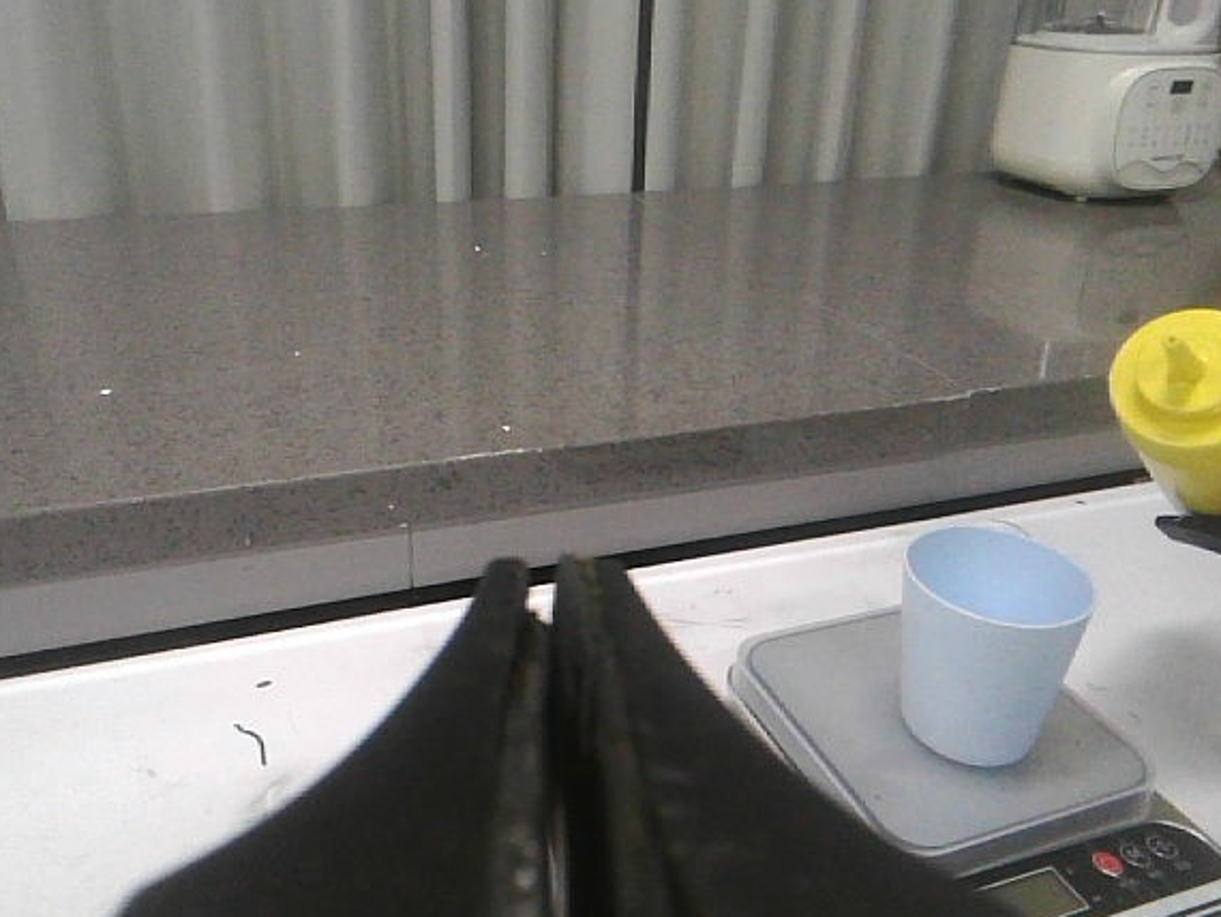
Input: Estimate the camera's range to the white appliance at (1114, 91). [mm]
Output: 1149 mm.
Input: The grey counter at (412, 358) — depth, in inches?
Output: 29.1 in.
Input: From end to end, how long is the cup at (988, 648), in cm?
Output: 10.3 cm.
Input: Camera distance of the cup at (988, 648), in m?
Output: 0.421 m.
